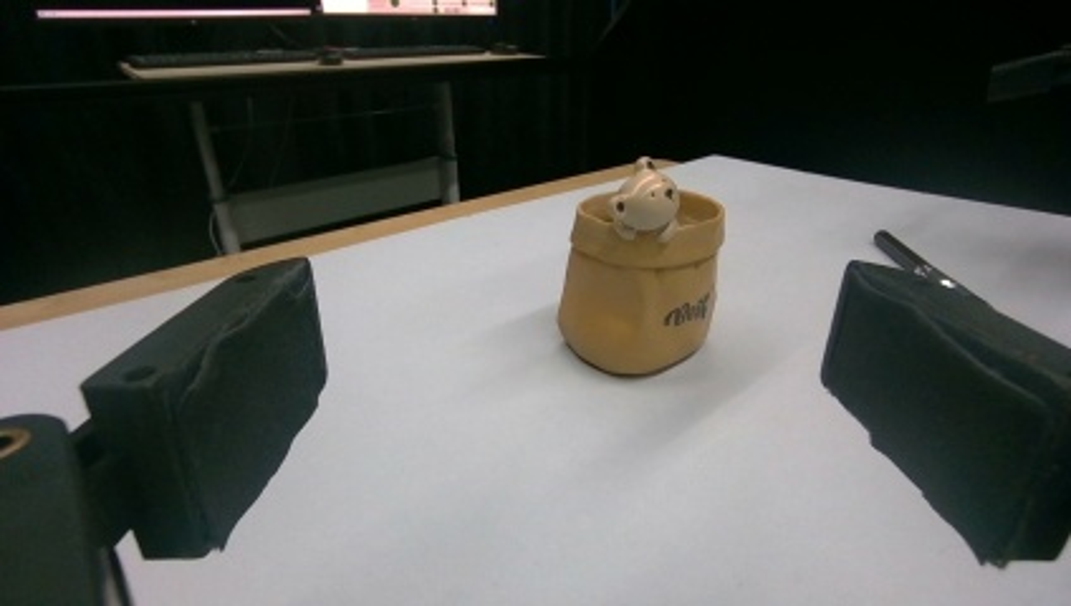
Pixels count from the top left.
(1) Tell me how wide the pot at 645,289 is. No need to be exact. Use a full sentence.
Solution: The true width of the pot at 645,289 is 8 cm.
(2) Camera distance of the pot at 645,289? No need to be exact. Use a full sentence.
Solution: In camera coordinates, the pot at 645,289 has a depth of 26 cm.
